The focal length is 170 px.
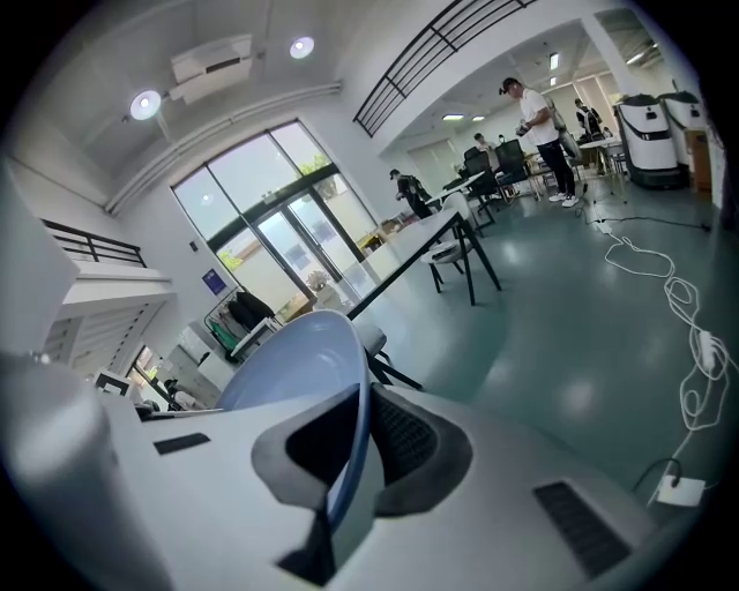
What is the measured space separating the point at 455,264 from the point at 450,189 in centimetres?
112.5

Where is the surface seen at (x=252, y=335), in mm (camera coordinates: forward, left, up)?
(2216, 1685, -524)

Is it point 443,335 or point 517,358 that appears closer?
point 517,358

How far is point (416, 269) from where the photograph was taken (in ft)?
7.917

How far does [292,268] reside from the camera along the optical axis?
11.670 feet

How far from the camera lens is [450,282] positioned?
1.701 meters

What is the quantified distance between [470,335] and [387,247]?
2.833ft

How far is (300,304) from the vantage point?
3.652 m

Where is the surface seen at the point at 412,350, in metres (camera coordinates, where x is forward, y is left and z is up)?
(1.296, -0.337, -0.397)

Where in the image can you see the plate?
[293, 358]

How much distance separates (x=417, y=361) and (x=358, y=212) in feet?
13.362

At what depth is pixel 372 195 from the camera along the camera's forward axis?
13.214 feet

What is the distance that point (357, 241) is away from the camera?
13.877 feet

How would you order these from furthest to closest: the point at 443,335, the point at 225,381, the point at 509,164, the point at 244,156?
the point at 244,156, the point at 225,381, the point at 509,164, the point at 443,335

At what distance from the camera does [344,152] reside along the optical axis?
11.898ft

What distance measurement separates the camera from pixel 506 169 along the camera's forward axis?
2.027 metres

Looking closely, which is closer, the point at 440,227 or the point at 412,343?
the point at 440,227

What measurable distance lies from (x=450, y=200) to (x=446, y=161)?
645.3 cm
